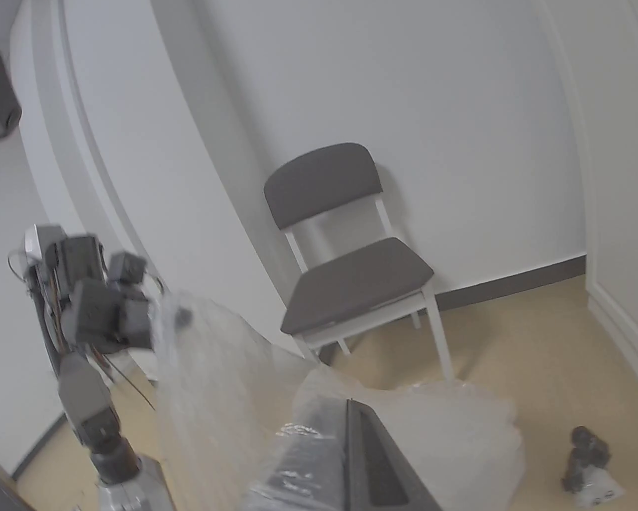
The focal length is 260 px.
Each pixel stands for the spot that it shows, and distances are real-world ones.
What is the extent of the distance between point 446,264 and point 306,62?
0.951 meters

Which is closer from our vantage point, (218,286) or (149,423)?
(218,286)

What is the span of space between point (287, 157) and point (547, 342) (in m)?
1.165

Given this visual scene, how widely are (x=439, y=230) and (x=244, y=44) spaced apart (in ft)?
3.538

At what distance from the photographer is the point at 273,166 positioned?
3.389 feet

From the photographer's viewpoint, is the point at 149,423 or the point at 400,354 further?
the point at 149,423

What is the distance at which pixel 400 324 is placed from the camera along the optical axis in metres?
1.100

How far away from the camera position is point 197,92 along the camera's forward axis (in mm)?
789

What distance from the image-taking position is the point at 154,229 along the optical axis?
1000 mm

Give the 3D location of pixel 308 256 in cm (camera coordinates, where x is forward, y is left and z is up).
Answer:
(114.7, 4.8, -0.3)

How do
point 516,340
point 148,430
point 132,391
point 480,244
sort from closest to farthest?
point 516,340 → point 480,244 → point 148,430 → point 132,391

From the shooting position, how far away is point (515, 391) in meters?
0.549

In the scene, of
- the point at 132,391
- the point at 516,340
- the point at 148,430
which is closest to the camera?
the point at 516,340

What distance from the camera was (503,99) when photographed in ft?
2.178

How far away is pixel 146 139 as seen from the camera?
2.720ft

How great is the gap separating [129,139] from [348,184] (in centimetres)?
88.5

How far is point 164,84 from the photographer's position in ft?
2.375

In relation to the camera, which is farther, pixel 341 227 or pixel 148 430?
pixel 148 430

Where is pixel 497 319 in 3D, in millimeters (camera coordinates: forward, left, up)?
(835, -692, -239)

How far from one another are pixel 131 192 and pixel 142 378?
163.2 centimetres

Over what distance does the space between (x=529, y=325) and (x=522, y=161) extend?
0.591 m

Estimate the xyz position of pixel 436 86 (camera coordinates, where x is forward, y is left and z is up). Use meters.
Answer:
(0.729, -0.383, 0.577)

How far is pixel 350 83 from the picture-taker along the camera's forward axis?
816mm
